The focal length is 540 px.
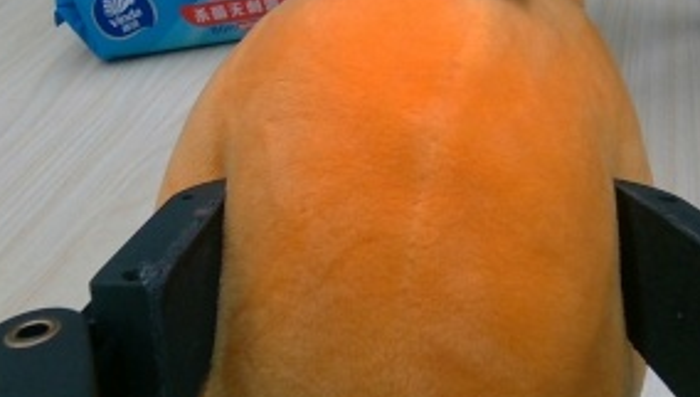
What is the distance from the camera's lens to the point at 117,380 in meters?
0.065

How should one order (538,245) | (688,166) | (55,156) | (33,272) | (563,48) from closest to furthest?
(538,245) → (563,48) → (688,166) → (33,272) → (55,156)

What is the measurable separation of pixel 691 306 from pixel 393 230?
0.139ft

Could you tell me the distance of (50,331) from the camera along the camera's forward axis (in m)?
0.062

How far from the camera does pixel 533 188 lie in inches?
2.80

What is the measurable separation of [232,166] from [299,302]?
0.025 m

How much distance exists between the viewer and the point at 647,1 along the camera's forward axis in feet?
0.892

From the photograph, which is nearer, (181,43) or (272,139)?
(272,139)

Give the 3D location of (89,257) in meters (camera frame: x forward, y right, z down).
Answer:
(0.220, -0.105, 0.024)

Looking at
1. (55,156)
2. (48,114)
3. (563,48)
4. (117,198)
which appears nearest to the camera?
(563,48)

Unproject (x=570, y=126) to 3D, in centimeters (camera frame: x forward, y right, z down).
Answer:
(8.1, 3.4, -1.1)

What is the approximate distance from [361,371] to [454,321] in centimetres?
1.3

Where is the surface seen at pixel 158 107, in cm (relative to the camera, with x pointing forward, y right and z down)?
(28.1, -9.9, -4.8)

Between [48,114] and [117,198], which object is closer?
[117,198]

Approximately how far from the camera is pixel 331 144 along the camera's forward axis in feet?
0.240

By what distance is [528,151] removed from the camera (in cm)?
7.4

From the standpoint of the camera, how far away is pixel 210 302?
77mm

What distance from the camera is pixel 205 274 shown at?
76 millimetres

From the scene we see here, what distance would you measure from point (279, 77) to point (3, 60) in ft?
1.125

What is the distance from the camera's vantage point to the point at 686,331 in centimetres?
7.2

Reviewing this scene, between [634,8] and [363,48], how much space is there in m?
0.252

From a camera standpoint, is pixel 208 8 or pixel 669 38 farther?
pixel 208 8
